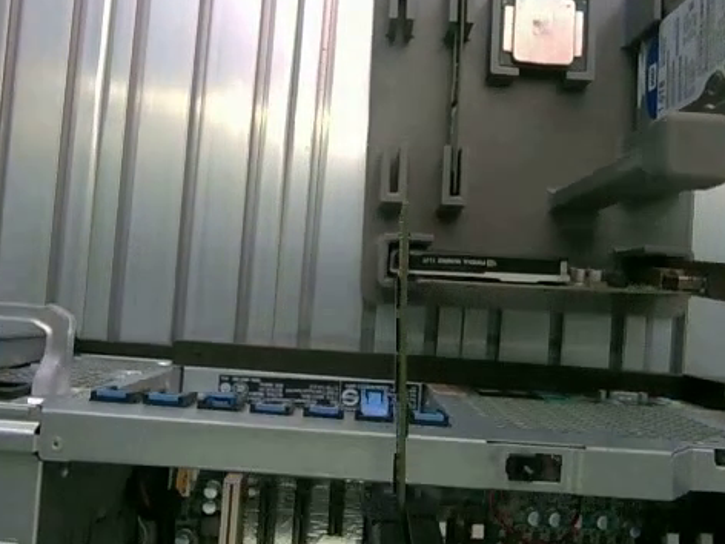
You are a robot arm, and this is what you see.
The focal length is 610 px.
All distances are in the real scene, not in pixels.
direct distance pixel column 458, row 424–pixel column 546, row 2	27.5cm
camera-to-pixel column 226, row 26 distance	38.9cm
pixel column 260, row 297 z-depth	37.7cm
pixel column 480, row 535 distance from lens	33.6cm
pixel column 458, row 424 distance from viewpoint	23.8cm
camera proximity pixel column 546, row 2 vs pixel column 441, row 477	pixel column 441, row 477
